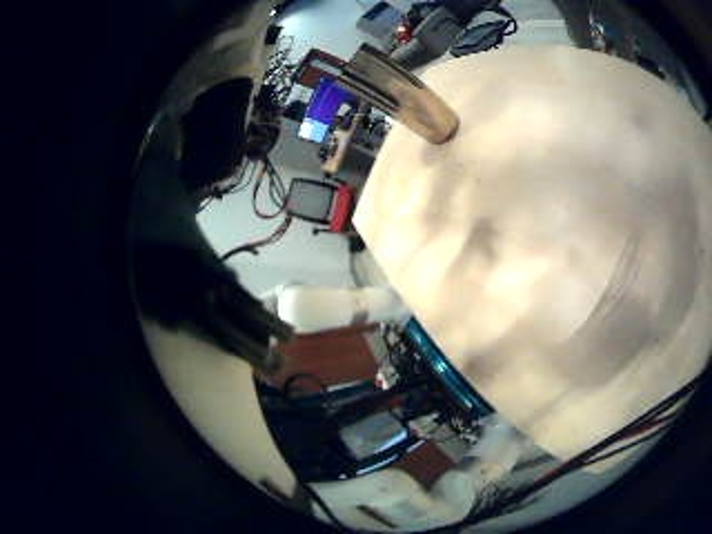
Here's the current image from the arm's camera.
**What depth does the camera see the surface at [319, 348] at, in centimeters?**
114.3

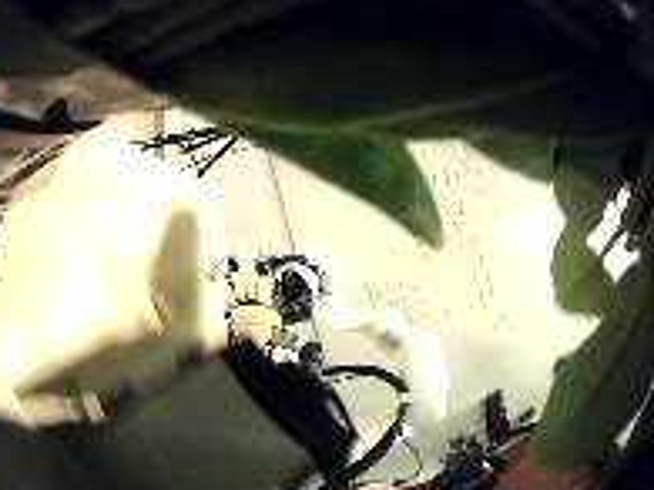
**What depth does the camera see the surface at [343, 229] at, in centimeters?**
118.1

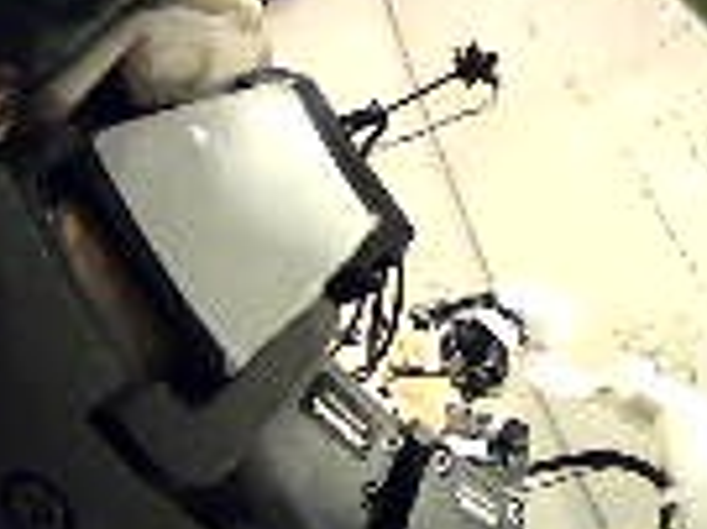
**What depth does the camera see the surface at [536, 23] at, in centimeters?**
108.7

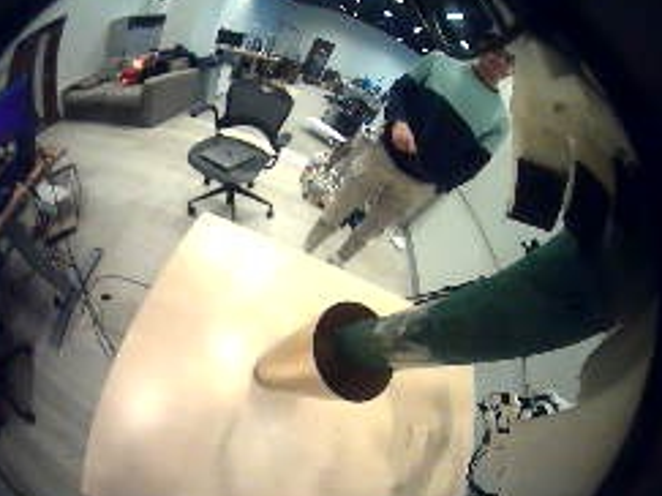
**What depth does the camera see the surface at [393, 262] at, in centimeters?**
212.6

